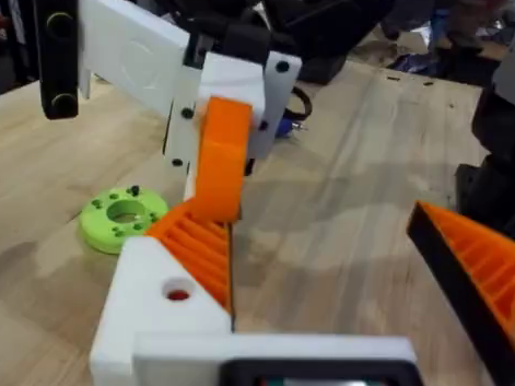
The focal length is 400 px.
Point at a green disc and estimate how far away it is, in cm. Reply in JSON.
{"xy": [124, 218], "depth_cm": 42.4}
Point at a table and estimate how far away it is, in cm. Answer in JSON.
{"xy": [351, 179], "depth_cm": 52.1}
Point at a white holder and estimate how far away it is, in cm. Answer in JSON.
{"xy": [247, 85], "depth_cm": 19.4}
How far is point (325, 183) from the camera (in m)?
0.512
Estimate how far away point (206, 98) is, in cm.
18.0
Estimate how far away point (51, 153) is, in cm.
52.3
